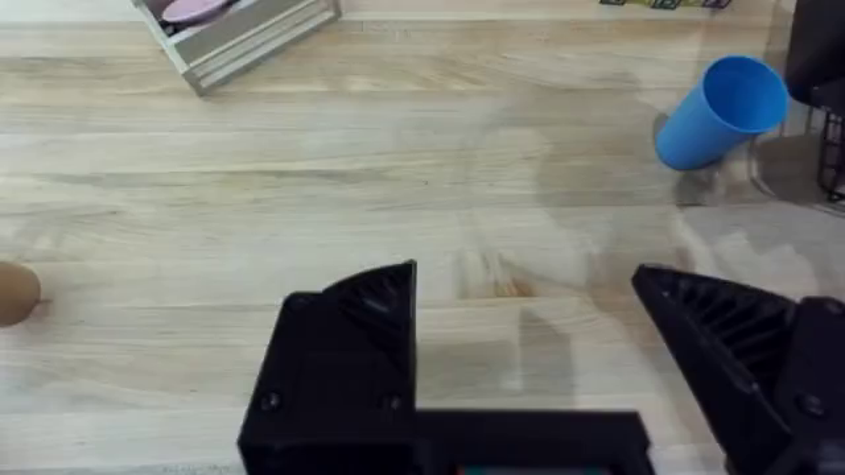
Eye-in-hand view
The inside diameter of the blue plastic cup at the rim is 7.3 cm.
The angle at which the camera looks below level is 73°.
